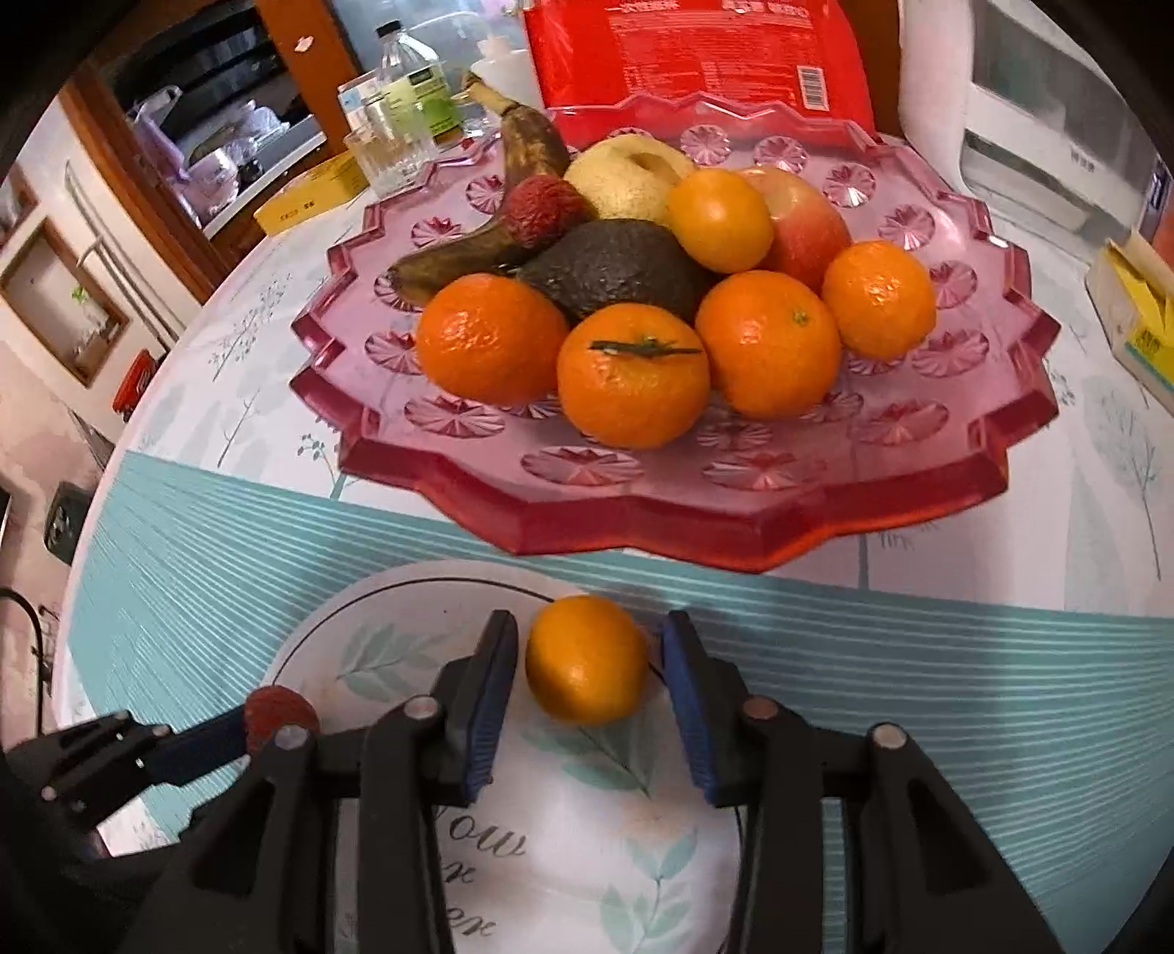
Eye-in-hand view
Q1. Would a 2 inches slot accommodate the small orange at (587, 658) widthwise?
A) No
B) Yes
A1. B

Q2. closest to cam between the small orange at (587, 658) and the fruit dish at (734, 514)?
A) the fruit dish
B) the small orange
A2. A

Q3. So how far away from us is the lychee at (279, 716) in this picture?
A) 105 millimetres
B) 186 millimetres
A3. A

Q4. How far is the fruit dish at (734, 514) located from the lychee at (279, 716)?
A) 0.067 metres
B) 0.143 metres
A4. B

